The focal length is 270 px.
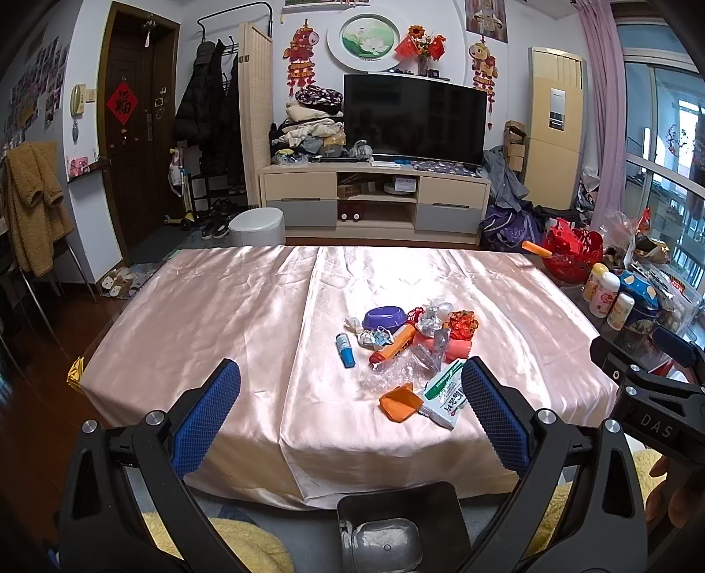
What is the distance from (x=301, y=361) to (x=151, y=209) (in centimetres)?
228.9

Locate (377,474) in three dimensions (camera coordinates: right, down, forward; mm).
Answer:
(33, 265, 310)

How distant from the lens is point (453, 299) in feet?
1.719

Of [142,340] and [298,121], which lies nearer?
[142,340]

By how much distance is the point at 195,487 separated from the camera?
36.5 centimetres

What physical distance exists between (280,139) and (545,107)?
1.984m

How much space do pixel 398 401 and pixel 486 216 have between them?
5.584 ft

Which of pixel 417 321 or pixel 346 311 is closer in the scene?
pixel 417 321

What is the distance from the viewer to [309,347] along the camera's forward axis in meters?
0.406

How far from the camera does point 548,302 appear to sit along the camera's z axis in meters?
0.507

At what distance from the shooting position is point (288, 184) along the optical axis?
62.73 inches

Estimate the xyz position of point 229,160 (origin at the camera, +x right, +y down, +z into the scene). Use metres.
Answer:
(-0.932, -0.930, 1.737)

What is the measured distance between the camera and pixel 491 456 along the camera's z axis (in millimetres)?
306

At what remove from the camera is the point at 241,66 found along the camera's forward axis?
1.107 m

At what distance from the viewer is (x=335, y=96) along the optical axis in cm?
159.8

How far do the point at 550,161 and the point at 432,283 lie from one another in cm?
181.6

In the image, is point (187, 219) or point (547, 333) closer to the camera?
point (547, 333)
